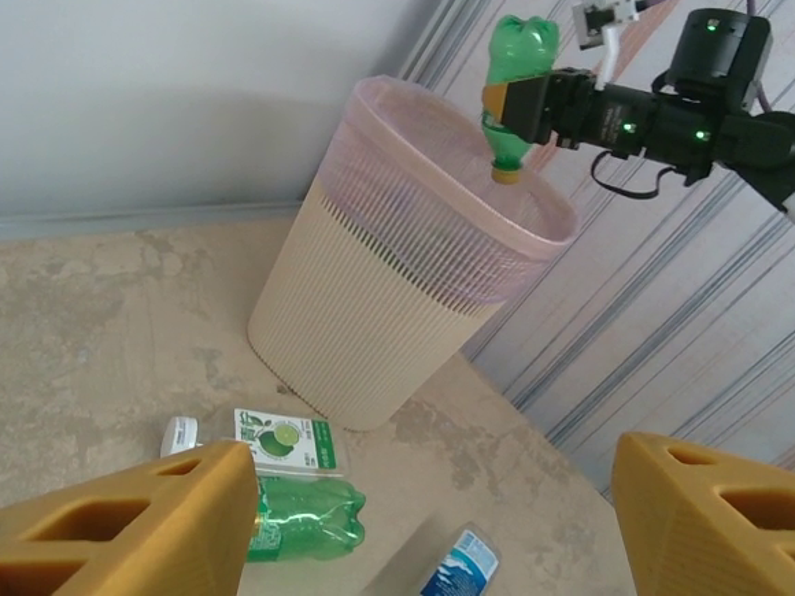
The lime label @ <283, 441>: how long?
Approx. 8.7 cm.
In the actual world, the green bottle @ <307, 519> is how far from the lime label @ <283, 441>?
Approx. 7.8 cm.
